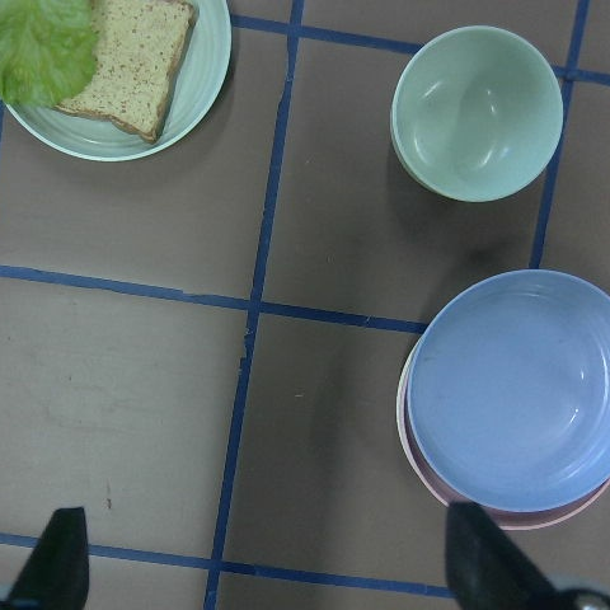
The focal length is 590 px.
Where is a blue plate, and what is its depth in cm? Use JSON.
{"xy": [514, 393], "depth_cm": 52.6}
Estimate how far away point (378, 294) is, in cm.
52.5
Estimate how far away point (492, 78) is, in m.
0.492
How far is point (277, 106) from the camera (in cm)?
51.2
